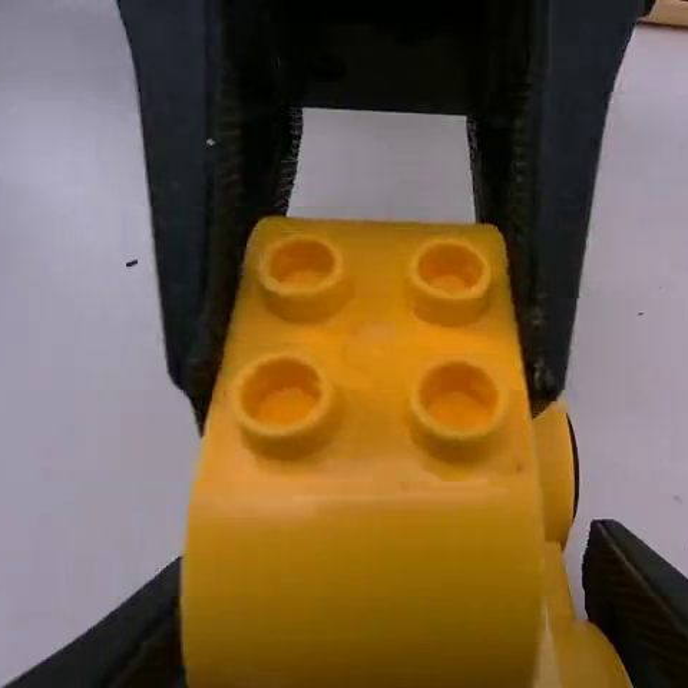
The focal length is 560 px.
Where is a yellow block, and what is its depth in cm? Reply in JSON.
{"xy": [366, 533], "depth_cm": 4.8}
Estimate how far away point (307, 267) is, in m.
0.061
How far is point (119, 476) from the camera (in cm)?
12.0
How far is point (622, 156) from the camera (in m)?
0.229
